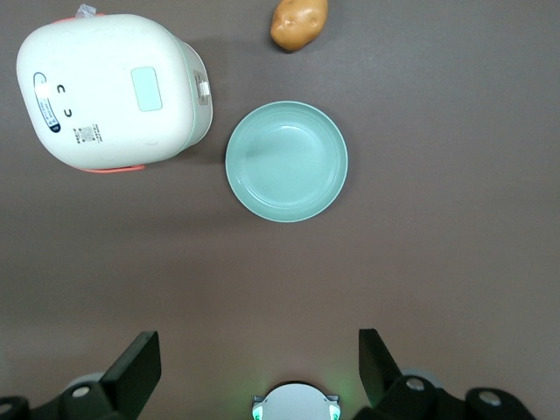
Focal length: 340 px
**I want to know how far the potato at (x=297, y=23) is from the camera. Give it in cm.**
45.7 centimetres

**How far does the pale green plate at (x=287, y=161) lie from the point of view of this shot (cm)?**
56.5 centimetres

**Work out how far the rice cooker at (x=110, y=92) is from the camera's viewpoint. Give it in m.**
0.362 metres

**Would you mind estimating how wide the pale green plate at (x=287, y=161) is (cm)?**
19.9 centimetres

